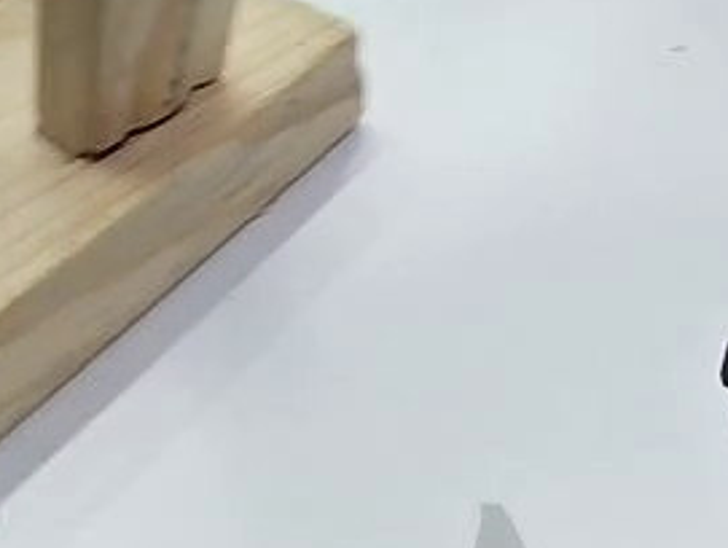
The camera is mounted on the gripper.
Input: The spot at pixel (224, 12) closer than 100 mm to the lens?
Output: No
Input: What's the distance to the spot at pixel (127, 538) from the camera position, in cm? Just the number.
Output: 13.8
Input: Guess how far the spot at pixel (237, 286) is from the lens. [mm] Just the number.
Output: 175
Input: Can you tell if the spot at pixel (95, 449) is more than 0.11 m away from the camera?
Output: Yes
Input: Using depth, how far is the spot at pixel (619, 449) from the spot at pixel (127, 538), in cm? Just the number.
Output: 9.1
